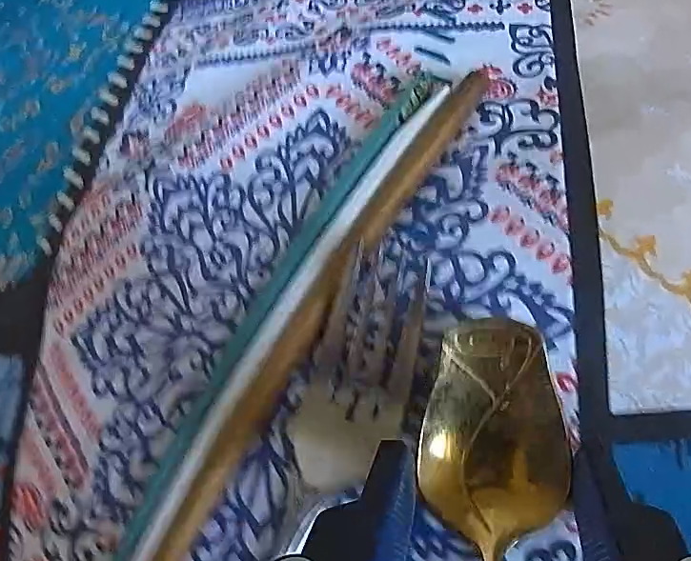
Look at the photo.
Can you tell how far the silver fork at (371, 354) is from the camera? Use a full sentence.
The distance from the camera to the silver fork at (371, 354) is 13.9 cm.

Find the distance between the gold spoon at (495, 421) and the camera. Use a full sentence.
The depth at the gold spoon at (495, 421) is 10.2 cm.

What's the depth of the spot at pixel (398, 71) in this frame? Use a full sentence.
The camera is separated from the spot at pixel (398, 71) by 18.4 cm.

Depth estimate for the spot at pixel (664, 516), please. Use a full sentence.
The spot at pixel (664, 516) has a depth from the camera of 7.6 cm.

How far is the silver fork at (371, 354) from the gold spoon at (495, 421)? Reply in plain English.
Straight-line distance, the silver fork at (371, 354) to the gold spoon at (495, 421): 4.4 cm.

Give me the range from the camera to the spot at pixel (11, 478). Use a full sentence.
The spot at pixel (11, 478) sits 15.9 cm from the camera.

